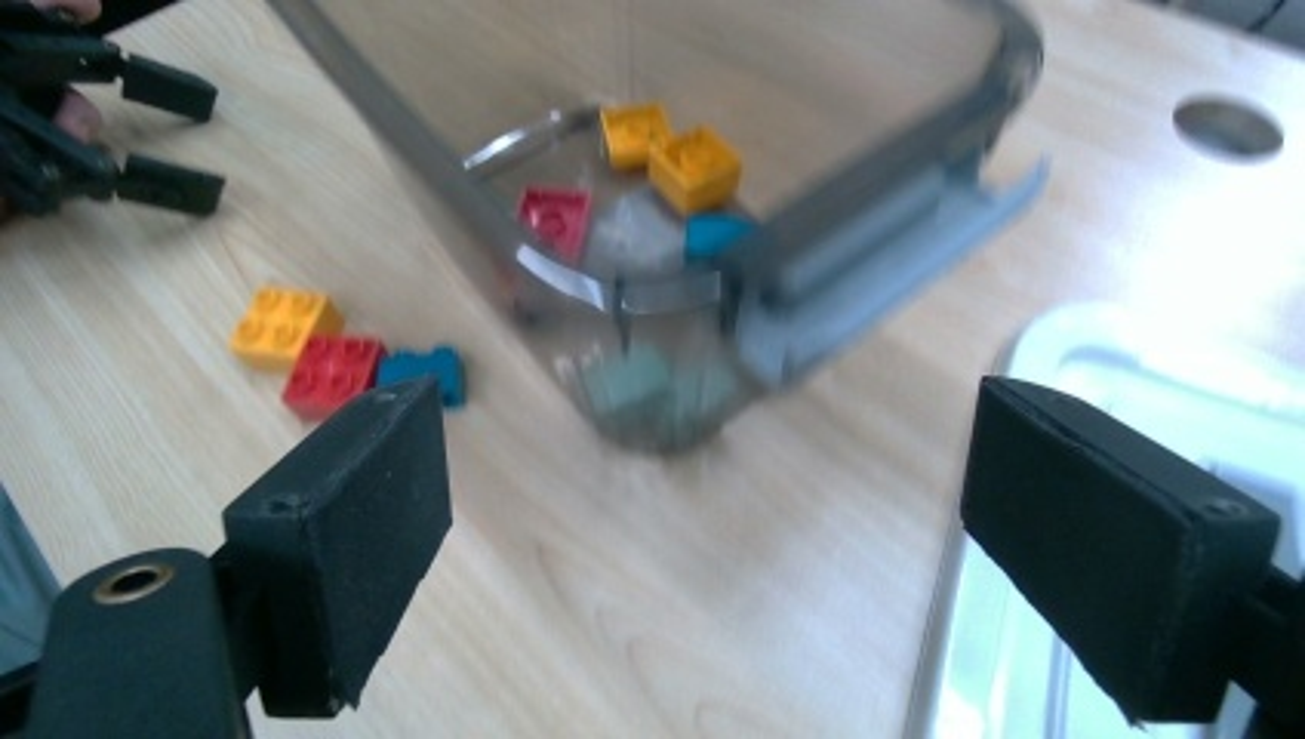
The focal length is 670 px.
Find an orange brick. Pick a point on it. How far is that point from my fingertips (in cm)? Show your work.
Where the fingertips would meet: at (703, 420), depth ≈ 11.2 cm
Orange brick: at (284, 324), depth ≈ 26.9 cm
Forward = object depth − fingertip depth = 26.9 − 11.2 = 15.7 cm
Right of the fingertips ≈ -15.7 cm
Down from the fingertips ≈ -2.7 cm
Distance = √(forward² + right² + down²) = √(15.7² + (-15.7)² + (-2.7)²) = 22.4 cm
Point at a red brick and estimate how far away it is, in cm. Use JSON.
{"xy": [333, 374], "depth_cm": 25.7}
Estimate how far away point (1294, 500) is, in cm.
23.4
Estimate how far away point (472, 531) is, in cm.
24.5
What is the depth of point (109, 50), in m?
0.33
